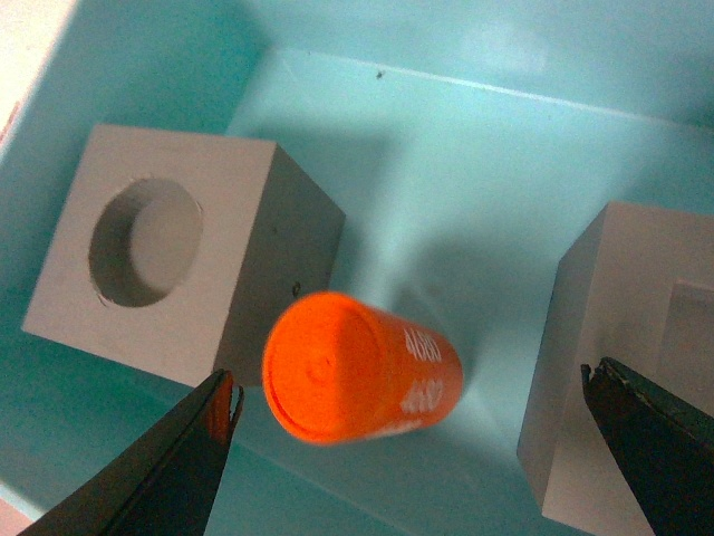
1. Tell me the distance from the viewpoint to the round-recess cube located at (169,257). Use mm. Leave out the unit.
177
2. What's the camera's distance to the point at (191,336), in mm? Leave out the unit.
153
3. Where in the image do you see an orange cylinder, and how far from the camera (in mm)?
(357,370), 107 mm
